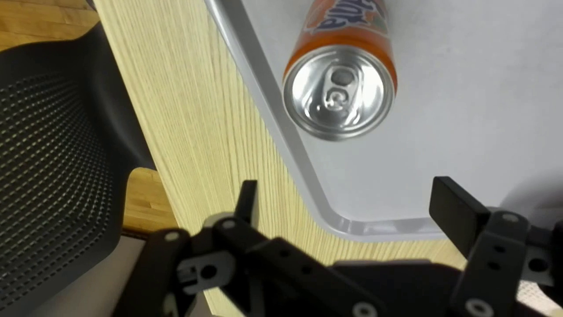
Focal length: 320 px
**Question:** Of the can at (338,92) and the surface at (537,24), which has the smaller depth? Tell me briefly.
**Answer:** The can at (338,92) is closer.

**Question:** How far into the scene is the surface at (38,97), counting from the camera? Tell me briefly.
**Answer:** It's roughly 0.491 m from the lens.

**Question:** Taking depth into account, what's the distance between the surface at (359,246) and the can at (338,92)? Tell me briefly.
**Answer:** That's roughly 0.308 m.

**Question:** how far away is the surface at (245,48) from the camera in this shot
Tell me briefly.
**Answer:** I'd say 0.247 m.

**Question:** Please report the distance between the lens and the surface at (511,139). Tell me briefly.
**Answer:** The camera is 0.268 m from the surface at (511,139).

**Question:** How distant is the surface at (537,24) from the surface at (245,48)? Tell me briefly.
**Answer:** Close to 0.199 m.

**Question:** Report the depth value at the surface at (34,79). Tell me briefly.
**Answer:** 0.460 m.

